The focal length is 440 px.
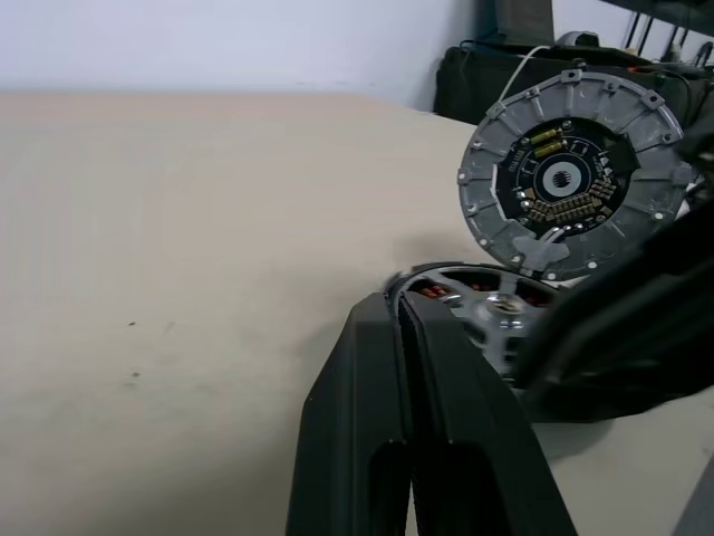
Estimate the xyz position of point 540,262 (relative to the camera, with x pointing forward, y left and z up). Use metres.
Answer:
(0.157, -0.068, 0.004)

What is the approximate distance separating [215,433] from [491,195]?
0.13 meters

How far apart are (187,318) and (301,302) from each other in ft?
0.17

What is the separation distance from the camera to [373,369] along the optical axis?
6.9 centimetres

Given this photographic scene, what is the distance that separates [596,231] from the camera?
0.15 meters

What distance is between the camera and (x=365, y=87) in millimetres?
903

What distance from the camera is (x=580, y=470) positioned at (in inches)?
5.56

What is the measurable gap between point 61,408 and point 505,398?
0.15m

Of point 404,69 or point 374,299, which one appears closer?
point 374,299

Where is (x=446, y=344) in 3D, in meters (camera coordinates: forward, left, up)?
(0.073, -0.016, -0.012)

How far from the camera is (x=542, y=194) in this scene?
6.27 inches

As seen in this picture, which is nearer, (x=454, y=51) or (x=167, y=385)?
(x=167, y=385)

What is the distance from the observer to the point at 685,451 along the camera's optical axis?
0.16 metres

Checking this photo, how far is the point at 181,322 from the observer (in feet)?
0.64

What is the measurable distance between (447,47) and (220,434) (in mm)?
1101

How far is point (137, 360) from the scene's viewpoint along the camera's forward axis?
17.0 cm

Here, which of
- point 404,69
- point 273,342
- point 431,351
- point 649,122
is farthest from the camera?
point 404,69

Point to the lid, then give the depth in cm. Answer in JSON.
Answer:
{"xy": [571, 172], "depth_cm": 15.2}
